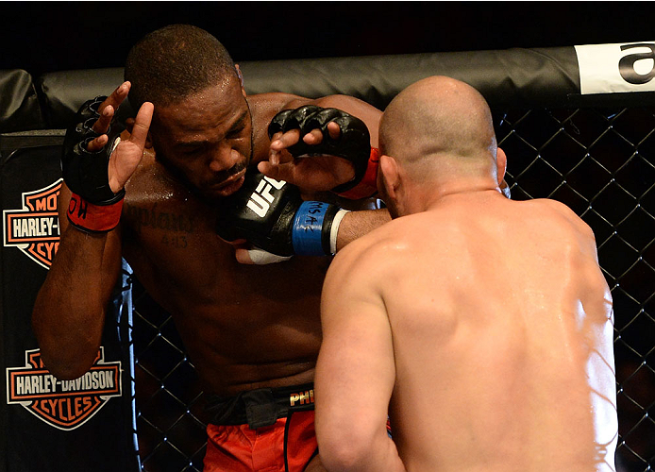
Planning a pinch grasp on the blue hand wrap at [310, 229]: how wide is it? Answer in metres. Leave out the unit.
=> 0.056
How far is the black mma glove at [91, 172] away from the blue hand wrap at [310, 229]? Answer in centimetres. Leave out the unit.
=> 34.5
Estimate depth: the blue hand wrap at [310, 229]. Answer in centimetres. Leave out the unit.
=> 182.2
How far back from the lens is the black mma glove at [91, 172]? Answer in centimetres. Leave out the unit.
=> 173.3
